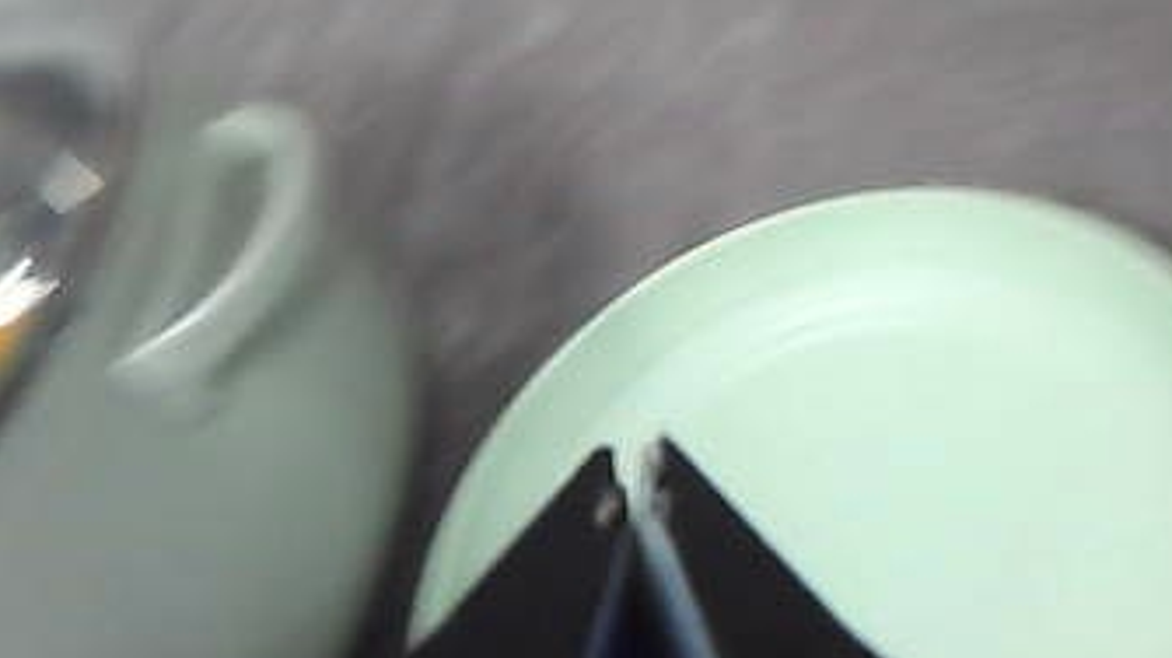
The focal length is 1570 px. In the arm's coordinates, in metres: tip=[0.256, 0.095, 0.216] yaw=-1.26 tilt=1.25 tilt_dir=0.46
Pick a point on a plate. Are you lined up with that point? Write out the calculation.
Plate: at (995, 467)
Where the gripper would land if lowered vertically: below the picture
Error right in the picture ~ 0.004 m
Error up in the picture ~ 0.141 m
Picture right, in the arm's axes = (cos(yaw), sin(yaw)) = (cos(-1.26), sin(-1.26)) = (0.306, -0.952)
Picture up, in the arm's axes = (-sin(yaw), cos(yaw)) = (0.952, 0.306)
Move = error right * picture right + error up * picture up = 0.004 * (0.306, -0.952) + 0.141 * (0.952, 0.306) = (0.135, 0.039) m
New position = tip + move = (0.256, 0.095) + (0.135, 0.039) = (0.391, 0.134) m
Length of the move = sqrt(0.135**2 + 0.039**2) = 0.141 m
Lined up (within 0.02 m)? 0.141 >= 0.02, so no
